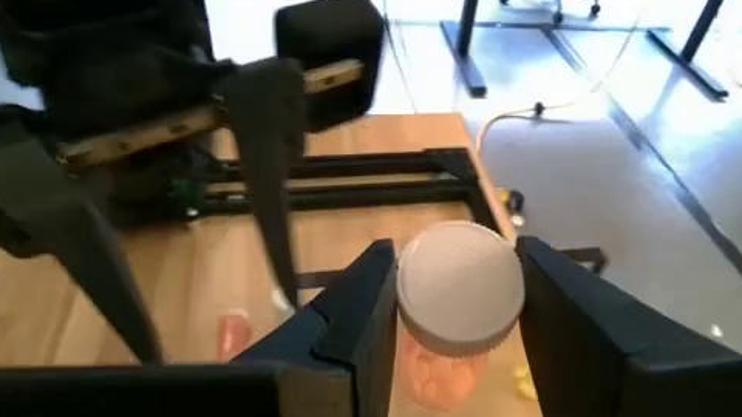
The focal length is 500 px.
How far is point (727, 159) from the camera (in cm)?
227.7
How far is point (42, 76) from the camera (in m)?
0.16
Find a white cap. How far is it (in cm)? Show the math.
Location: (461, 291)
Edge pixels: (460, 221), (460, 355)
Size in the image = 355 - 221 = 134 px
True size: about 2.6 cm
Distance = focal length * true size / size in the image = 500 * 2.6 / 134 = 9.7 cm
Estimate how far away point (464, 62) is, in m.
2.59
